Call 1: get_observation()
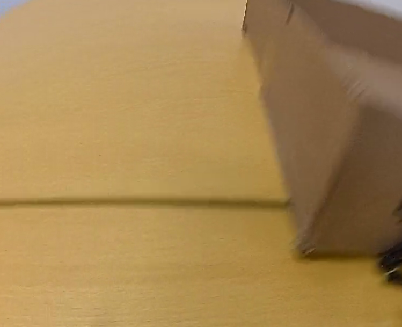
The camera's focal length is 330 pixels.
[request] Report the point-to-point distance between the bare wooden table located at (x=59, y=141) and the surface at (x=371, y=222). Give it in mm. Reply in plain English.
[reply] Best guess: 178mm.
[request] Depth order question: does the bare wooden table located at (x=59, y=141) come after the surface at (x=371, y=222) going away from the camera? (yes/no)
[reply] yes
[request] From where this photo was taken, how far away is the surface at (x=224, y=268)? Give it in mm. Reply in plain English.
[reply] The camera is 131mm from the surface at (x=224, y=268).
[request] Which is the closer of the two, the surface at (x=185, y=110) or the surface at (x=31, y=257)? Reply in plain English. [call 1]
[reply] The surface at (x=31, y=257) sits closer.
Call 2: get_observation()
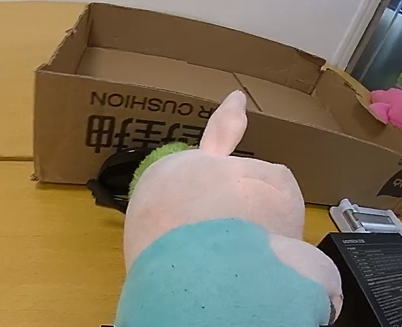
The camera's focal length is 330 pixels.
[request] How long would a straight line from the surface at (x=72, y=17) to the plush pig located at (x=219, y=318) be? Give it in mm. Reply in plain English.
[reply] About 746mm apart.
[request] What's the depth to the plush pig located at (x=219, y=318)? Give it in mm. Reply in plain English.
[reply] Looks like 85mm.
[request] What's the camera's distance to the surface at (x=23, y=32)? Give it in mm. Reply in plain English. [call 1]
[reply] 396mm or so.
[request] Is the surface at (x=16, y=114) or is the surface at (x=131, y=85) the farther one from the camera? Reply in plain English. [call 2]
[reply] Farther: the surface at (x=16, y=114)
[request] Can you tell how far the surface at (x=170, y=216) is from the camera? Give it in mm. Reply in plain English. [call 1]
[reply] Depth: 151mm.
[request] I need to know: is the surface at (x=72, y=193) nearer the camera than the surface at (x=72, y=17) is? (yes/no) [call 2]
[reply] yes
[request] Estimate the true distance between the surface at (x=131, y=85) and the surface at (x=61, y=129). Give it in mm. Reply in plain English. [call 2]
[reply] 50mm or so.
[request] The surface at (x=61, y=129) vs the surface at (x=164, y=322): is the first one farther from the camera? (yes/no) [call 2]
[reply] yes
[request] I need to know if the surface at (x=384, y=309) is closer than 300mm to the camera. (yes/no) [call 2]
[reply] yes
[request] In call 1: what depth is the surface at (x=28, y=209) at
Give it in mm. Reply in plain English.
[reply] Approximately 150mm.
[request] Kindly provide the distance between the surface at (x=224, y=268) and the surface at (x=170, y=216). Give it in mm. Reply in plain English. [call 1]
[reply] That's roughly 36mm.
